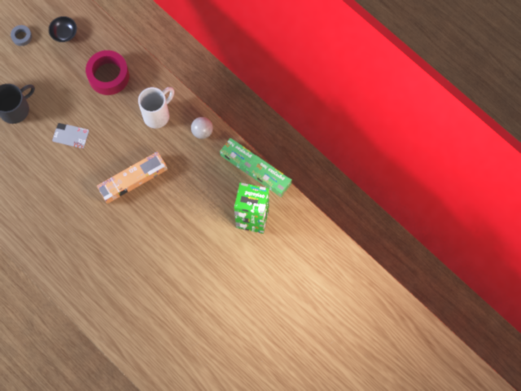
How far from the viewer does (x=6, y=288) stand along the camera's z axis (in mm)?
3272

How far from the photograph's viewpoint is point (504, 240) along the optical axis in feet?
9.005

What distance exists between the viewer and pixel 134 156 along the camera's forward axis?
272.8 cm

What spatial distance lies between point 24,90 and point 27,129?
0.356 ft

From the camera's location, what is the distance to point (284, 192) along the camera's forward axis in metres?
2.690

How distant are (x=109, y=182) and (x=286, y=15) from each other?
25.13 inches

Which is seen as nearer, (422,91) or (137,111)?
(422,91)

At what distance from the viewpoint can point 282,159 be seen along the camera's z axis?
339.3 cm

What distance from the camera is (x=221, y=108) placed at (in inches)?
135.66

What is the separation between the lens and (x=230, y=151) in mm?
2690

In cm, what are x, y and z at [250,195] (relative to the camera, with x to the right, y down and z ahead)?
(-2.4, 0.1, 249.2)

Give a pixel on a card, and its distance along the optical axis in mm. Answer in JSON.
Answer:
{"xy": [70, 135], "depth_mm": 2745}

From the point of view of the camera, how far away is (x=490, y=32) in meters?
3.522

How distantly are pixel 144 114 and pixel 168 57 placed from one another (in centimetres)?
86.6

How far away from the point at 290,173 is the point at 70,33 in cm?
90.5

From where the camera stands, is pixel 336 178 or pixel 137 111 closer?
pixel 137 111

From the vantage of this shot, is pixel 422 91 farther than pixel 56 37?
No

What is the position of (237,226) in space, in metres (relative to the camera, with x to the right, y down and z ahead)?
(-0.059, 0.078, 2.645)
